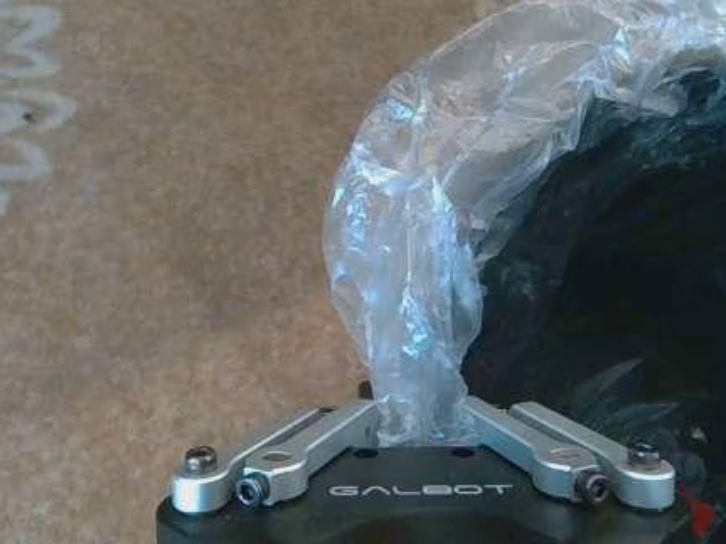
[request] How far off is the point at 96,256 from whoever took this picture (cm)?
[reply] About 46.9 cm
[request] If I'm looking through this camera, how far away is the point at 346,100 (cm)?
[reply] About 57.1 cm
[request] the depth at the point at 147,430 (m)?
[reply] About 0.426 m
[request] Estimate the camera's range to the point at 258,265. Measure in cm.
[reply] About 49.0 cm
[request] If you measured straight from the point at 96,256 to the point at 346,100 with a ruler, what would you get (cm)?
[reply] About 24.5 cm
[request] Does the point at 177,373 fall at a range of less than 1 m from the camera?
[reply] Yes
